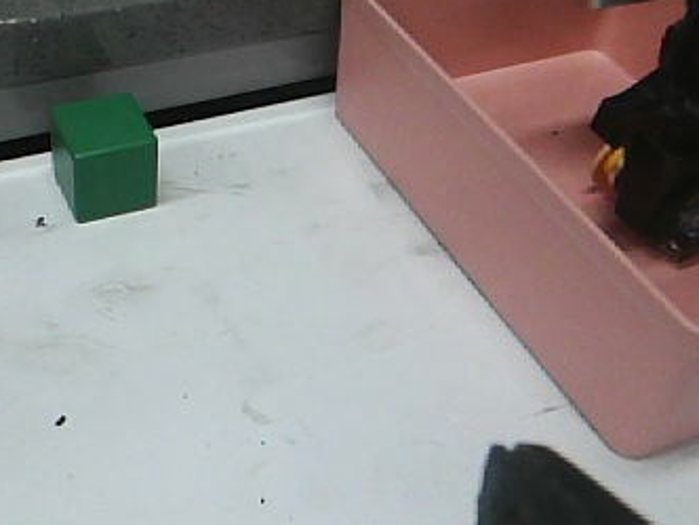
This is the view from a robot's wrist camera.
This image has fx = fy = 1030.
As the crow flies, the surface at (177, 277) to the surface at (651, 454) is 249mm.
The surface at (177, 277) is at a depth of 548mm.
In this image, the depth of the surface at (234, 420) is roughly 486mm.
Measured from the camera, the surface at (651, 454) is 507mm away.
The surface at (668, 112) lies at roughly 548mm from the camera.
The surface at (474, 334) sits 550mm from the camera.
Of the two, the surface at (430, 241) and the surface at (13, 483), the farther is the surface at (430, 241).
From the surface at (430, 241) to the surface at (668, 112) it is 139mm.
